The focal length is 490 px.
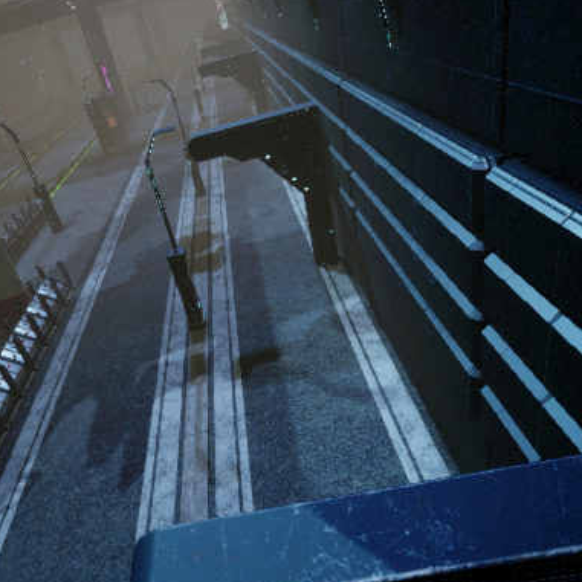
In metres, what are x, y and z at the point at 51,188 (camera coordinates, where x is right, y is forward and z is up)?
(-17.08, 32.49, 7.29)

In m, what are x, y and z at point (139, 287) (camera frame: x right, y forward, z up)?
(-5.45, 16.83, 0.11)

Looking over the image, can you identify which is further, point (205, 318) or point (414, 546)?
point (205, 318)

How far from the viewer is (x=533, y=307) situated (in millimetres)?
4795

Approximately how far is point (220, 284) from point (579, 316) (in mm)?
12729

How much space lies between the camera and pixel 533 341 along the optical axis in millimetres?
4933

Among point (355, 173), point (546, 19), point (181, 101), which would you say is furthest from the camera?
point (181, 101)

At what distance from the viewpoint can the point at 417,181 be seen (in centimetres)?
698

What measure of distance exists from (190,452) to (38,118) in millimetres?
69810

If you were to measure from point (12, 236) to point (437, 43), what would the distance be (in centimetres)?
2314

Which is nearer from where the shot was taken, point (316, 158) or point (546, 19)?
point (546, 19)

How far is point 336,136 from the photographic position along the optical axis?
11660 millimetres

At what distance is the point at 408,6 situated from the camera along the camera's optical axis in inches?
254

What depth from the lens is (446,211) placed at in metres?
6.51

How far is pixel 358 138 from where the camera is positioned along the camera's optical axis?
32.6 feet

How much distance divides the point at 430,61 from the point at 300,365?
7.58 metres

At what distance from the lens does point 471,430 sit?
26.1ft

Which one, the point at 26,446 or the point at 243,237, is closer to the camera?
the point at 26,446

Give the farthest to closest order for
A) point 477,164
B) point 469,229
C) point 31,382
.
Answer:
point 31,382, point 469,229, point 477,164

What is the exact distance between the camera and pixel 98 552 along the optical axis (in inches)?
337

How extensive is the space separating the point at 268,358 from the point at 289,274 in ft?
13.4

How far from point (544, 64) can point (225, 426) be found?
8.80 metres

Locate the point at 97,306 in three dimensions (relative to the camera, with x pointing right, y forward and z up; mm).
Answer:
(-6813, 16254, -538)
